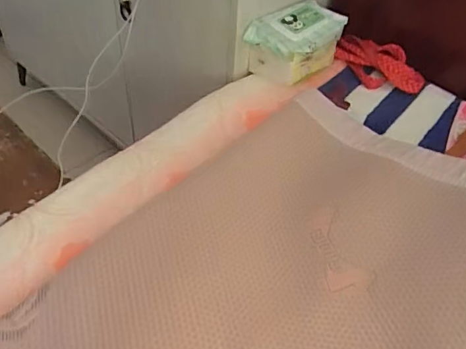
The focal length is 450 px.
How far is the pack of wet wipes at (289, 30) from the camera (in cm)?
73.7
